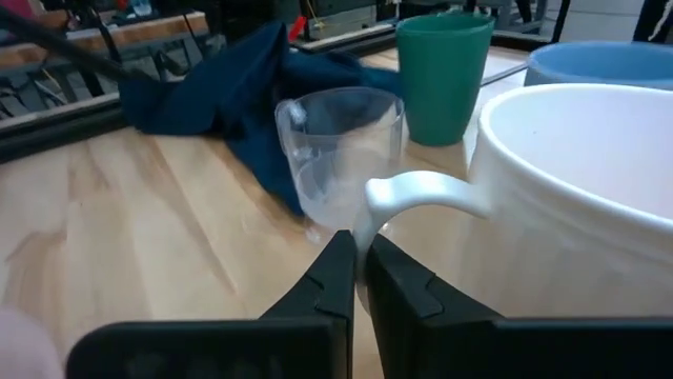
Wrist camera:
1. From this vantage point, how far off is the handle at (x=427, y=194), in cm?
It's roughly 8.8 centimeters from the lens.
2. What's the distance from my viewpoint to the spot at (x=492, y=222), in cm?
It's 9.3 centimeters away.
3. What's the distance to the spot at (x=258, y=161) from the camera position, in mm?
Maybe 315 millimeters.
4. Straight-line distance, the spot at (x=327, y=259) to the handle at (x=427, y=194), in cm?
I get 3.0 centimeters.
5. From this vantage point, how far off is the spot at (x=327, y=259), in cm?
Roughly 8.3 centimeters.
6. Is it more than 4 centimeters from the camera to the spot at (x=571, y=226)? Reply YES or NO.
YES
